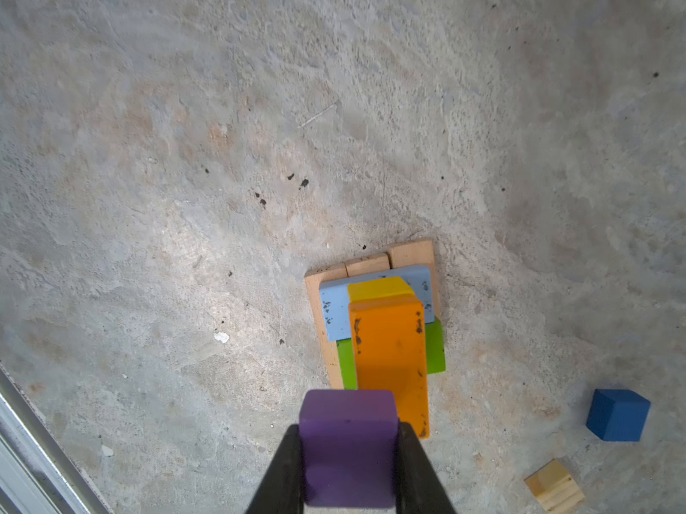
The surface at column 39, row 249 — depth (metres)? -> About 0.170 metres
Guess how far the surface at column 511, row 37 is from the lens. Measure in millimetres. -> About 166 millimetres
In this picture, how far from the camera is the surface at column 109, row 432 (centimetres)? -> About 18.9 centimetres
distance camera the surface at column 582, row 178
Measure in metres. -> About 0.179 metres
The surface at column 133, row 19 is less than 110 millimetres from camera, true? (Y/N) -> N
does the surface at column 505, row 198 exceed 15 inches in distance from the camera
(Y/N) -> N
